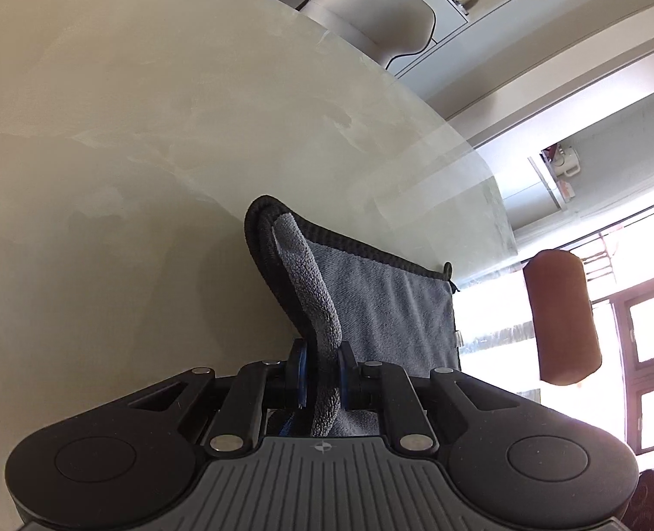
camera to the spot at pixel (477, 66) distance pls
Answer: approximately 112.6 cm
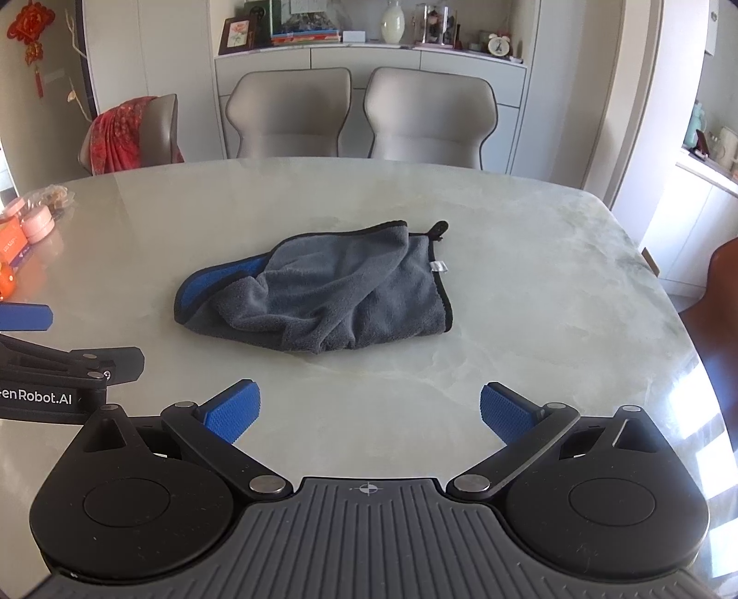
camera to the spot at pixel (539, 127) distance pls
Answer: approximately 116.1 cm
